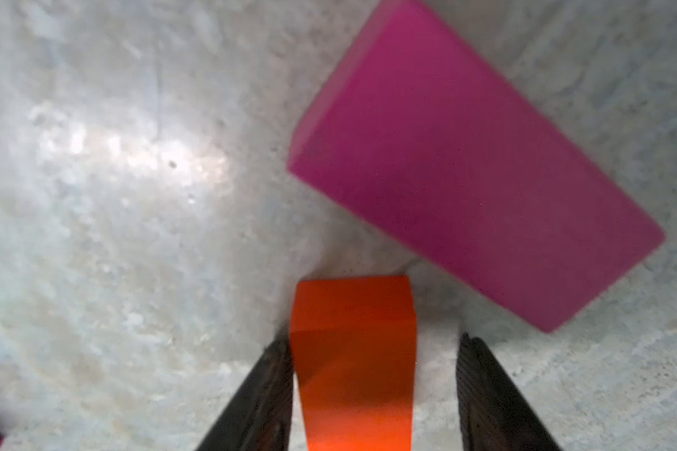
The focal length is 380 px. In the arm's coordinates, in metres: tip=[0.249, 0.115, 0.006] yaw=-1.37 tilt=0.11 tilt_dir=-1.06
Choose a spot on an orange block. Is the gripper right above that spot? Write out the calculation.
Orange block: pixel (354, 382)
Where the gripper would land: (370, 388)
Gap right in the picture ≈ -0.005 m
Gap up in the picture ≈ 0.012 m
Picture right, in the arm's axes = (cos(yaw), sin(yaw)) = (cos(-1.37), sin(-1.37)) = (0.199, -0.980)
Picture up, in the arm's axes = (-sin(yaw), cos(yaw)) = (0.980, 0.199)
Move = gap right · picture right + gap up · picture up = -0.005 · (0.199, -0.980) + 0.012 · (0.980, 0.199) = (0.011, 0.007) m
Target = tip + move = (0.249, 0.115) + (0.011, 0.007) = (0.260, 0.122) m
Length of the move = √(0.011² + 0.007²) = 0.013 m
Lined up (within 0.02 m)? 0.013 < 0.02, so yes
